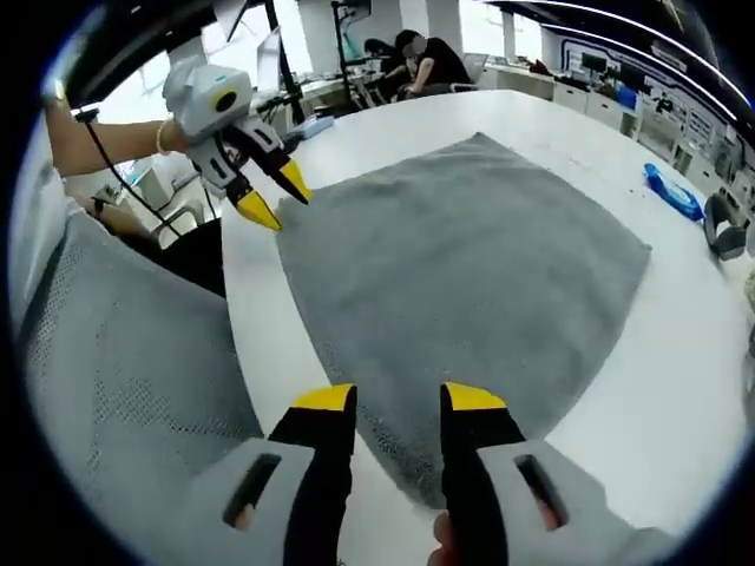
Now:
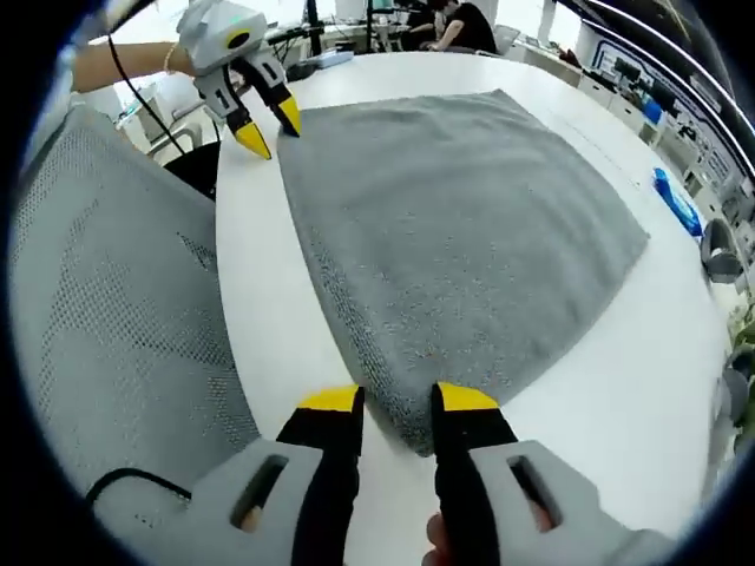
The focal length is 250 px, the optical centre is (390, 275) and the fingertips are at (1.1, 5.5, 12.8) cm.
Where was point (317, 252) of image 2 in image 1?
[325, 342]
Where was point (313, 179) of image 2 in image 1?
[312, 272]
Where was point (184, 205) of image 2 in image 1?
[198, 306]
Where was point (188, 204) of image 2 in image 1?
[201, 305]
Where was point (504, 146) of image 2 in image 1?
[490, 197]
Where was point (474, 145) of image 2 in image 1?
[461, 204]
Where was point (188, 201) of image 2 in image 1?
[201, 301]
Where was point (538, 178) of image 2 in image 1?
[528, 227]
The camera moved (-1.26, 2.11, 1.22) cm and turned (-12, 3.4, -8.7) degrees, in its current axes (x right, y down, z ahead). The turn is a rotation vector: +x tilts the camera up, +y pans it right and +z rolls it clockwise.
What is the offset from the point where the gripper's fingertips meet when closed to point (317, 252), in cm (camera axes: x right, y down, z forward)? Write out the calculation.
In image 1: (325, 342)
Lens distortion: too large to triangulate
Depth by eye ≈ 16.4 cm
Right of the camera = (x - centre x) * depth / focal length = (317 - 390) * 16.4 / 250 = -4.8 cm
Down from the camera = (y - centre y) * depth / focal length = (252 - 275) * 16.4 / 250 = -1.5 cm
Offset = (right, down, depth) - fingertips = (-4.8, -1.5, 16.4) - (1.1, 5.5, 12.8) = (-5.9, -7.0, 3.6) cm
Would the fingertips close on that exact spot? no
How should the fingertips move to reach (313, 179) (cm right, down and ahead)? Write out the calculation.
In image 1: (312, 272)
Lens distortion: too large to triangulate
Depth by eye ≈ 19.9 cm
Right of the camera ≈ -6.7 cm
Down from the camera ≈ -8.3 cm
Offset = (right, down, depth) - fingertips = (-6.7, -8.3, 19.9) - (1.1, 5.5, 12.8) = (-7.8, -13.8, 7.1) cm
Would the fingertips close on that exact spot? no
